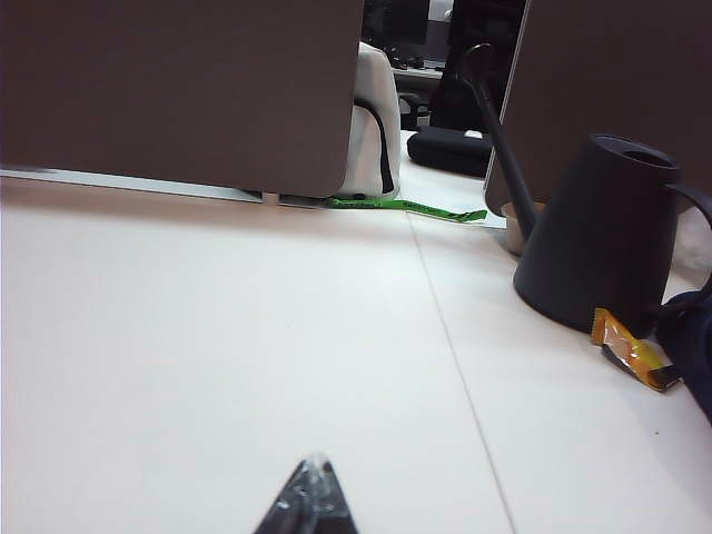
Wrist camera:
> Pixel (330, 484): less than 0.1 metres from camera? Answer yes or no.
No
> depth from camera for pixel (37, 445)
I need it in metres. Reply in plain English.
About 0.295 metres from the camera.
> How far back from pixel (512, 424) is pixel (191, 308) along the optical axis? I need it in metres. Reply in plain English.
It's 0.085 metres deeper.
